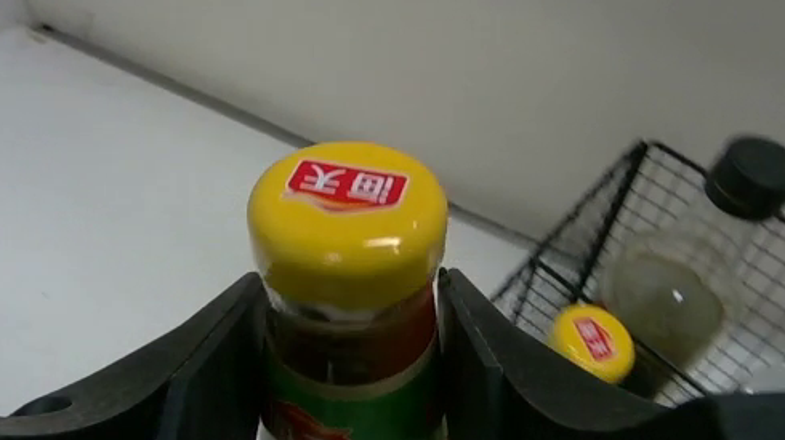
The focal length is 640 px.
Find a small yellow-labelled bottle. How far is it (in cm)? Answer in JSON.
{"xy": [590, 338], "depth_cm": 25.2}
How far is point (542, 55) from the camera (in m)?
0.499
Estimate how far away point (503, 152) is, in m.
0.571
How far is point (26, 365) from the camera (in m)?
0.473
